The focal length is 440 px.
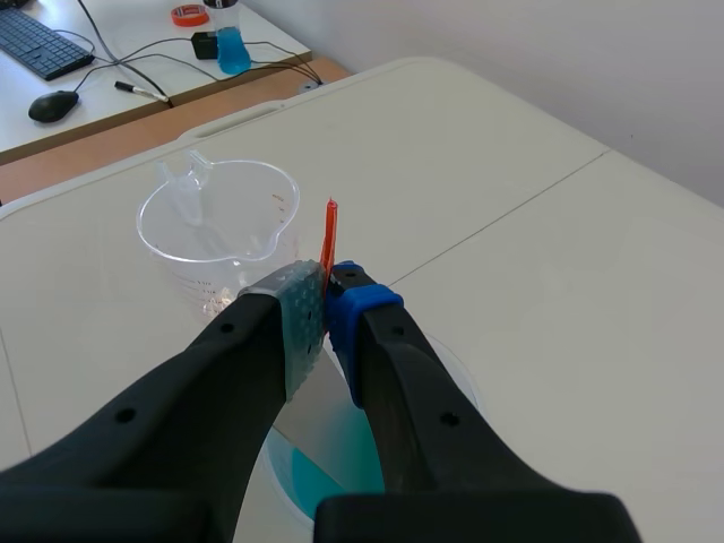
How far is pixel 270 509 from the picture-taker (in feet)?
0.798

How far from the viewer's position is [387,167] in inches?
17.14

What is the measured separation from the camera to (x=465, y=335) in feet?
1.042

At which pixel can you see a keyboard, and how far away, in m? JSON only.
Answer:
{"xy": [45, 43], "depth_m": 1.015}

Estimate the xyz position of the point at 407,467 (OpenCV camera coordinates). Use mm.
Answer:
(6, 30, 68)

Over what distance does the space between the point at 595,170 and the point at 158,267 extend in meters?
0.414

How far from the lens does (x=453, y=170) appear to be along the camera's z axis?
1.429 feet

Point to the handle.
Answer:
[330, 232]

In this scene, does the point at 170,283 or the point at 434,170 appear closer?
the point at 170,283

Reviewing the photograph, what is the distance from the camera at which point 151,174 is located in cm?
41.8

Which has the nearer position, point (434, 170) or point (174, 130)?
point (434, 170)

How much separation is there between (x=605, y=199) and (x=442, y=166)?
0.155 metres

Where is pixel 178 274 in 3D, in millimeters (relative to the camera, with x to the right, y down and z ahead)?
(-110, 3, 256)

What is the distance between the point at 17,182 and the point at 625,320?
90.9cm

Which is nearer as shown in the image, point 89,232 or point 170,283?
point 170,283

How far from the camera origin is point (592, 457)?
265 millimetres

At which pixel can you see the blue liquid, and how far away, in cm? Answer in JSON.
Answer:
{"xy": [308, 481], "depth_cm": 21.2}

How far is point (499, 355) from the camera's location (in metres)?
0.308

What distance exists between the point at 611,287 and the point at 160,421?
359 mm

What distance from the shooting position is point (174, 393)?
0.225ft
